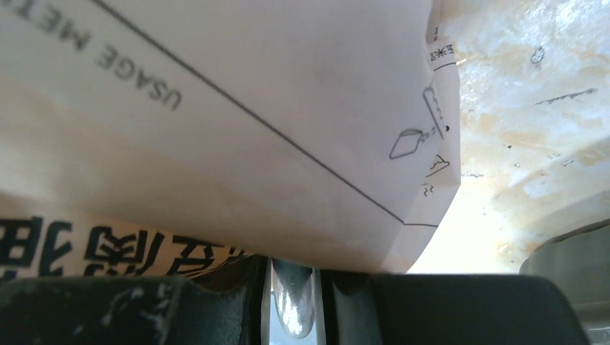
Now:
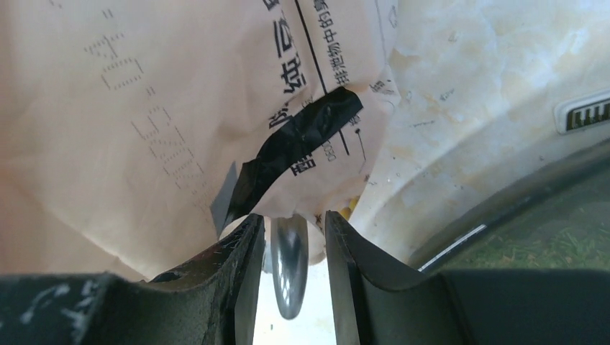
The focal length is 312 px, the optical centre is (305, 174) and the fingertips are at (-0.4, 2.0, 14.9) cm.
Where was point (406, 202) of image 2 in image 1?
[531, 193]
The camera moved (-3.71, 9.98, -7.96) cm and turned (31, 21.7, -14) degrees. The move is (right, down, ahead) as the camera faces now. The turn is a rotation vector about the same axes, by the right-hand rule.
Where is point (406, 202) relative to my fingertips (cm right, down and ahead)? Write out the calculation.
Same point in image 1: (531, 193)
Lens distortion: small
With the camera's turn undone = (531, 193) rotated by (-31, -21.7, 14) degrees = (381, 413)
Parallax in y = 413 - 202 = 211 px
Pixels from centre = 413 - 174 = 239 px
Depth = (focal length * move down - pixels from centre * move ahead) / parallax = (312 * 9.98 - 239 * (-7.96)) / 211 = (3113.76 - (-1902.44)) / 211 = 5016.2 / 211 = 23.8 cm
Right of the camera = (x - centre x) * depth / focal length = (406 - 305) * 23.8 / 312 = 7.7 cm
Down from the camera = (y - centre y) * depth / focal length = (202 - 174) * 23.8 / 312 = 2.1 cm
Offset = (right, down, depth) - fingertips = (7.7, 2.1, 23.8) - (-0.4, 2.0, 14.9) = (8.1, 0.1, 8.9) cm
Would the fingertips close on that exact spot? no
